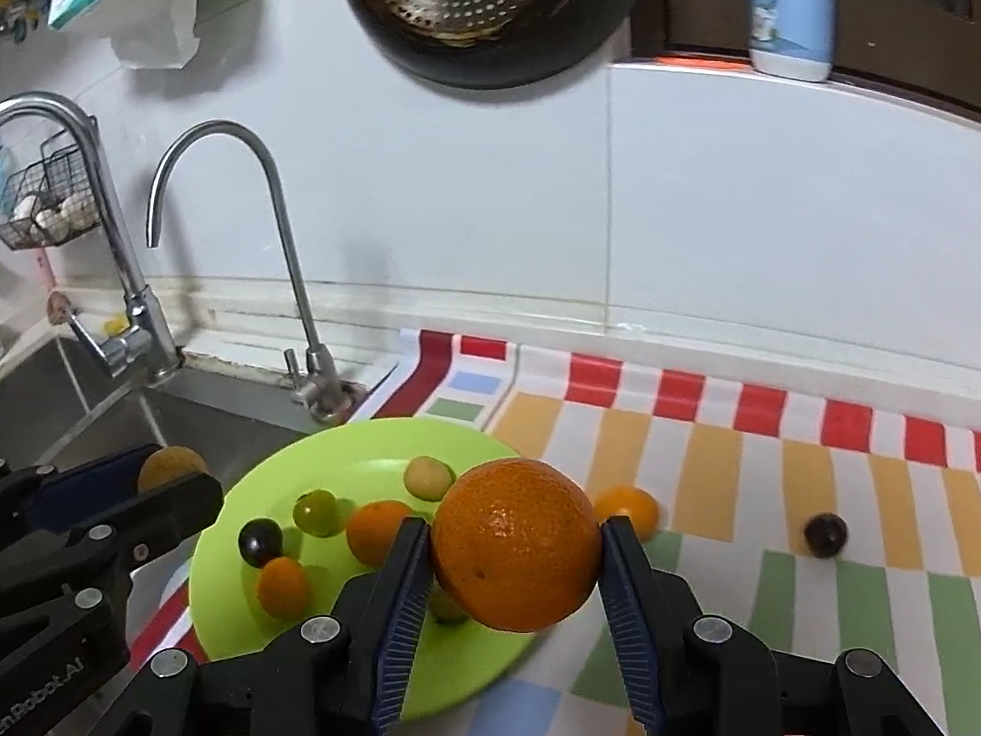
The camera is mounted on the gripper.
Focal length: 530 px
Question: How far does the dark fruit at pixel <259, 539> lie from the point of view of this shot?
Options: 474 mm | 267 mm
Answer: 267 mm

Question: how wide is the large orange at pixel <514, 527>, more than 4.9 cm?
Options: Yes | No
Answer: No

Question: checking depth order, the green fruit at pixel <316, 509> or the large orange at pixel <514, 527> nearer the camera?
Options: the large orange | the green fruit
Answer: the large orange

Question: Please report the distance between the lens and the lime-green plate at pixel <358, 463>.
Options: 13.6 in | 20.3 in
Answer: 13.6 in

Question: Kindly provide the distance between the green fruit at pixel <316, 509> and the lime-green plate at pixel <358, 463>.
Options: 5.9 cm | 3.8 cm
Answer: 5.9 cm

